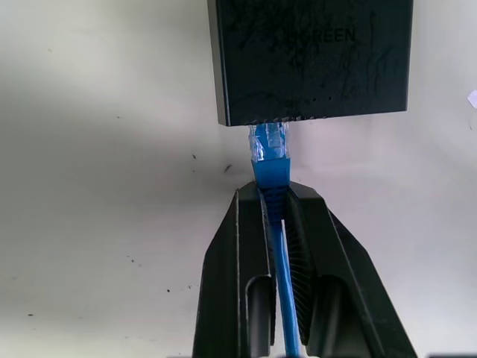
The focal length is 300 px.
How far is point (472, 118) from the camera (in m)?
0.112
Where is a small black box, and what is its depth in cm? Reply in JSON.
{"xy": [295, 60], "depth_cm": 6.6}
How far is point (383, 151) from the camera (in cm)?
10.9
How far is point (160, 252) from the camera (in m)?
0.105
